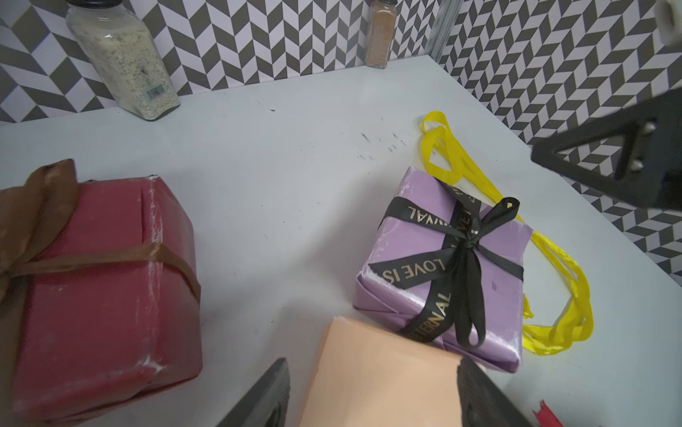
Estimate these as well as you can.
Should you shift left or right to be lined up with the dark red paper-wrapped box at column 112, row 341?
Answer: Left.
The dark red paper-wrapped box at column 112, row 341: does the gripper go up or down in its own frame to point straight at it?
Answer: Down.
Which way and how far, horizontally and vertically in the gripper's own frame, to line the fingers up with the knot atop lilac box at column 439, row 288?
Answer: Right by 6.5 cm, down by 4.1 cm.
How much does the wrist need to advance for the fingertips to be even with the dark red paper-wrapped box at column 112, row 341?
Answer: Approximately 2.6 cm.
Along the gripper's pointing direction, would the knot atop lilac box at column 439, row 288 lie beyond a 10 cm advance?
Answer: No.
